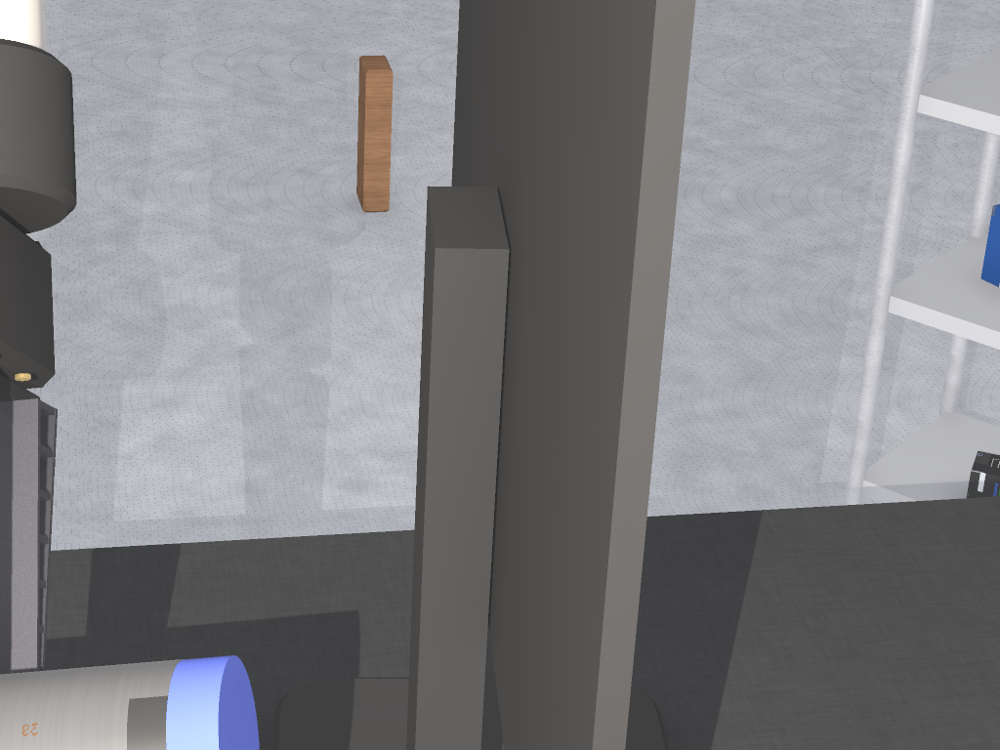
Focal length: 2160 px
- Which one is more in the foreground, point (251,20) or point (448,403)?
- Of point (251,20) and point (448,403), nearest the camera position is point (448,403).
- Which one is more in the foreground, point (878,45) or point (339,594)?
- Of point (878,45) and point (339,594), nearest the camera position is point (339,594).
- Which one is more in the foreground, point (272,530) or point (784,179)?
- Of point (272,530) and point (784,179), nearest the camera position is point (272,530).
- In this photo, does point (340,688) lie less than 2 m from the point the shot was taken from? Answer yes or no.
- yes
- how far is point (448,403) from point (784,179) in real life
- The distance of point (784,179) from point (448,403) is about 3.19 m.
